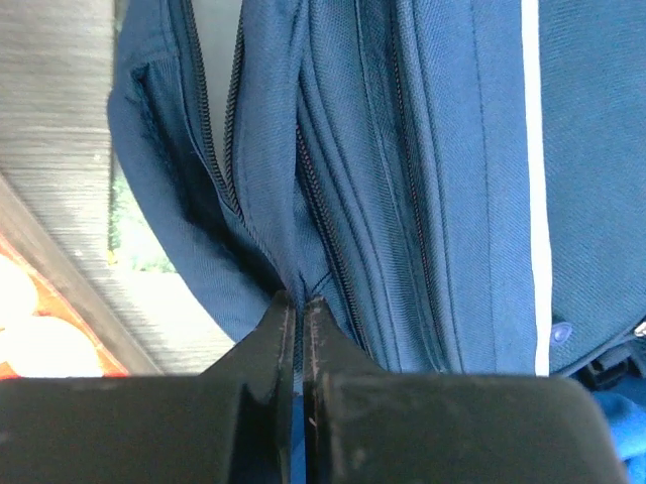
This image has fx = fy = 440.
Which is farther away in this picture, point (292, 39) or point (591, 161)?
Point (591, 161)
closest to cam between point (466, 159) and point (108, 435)?
Point (108, 435)
What's the camera depth reading for point (465, 256)? Answer in millimetres.
155 millimeters
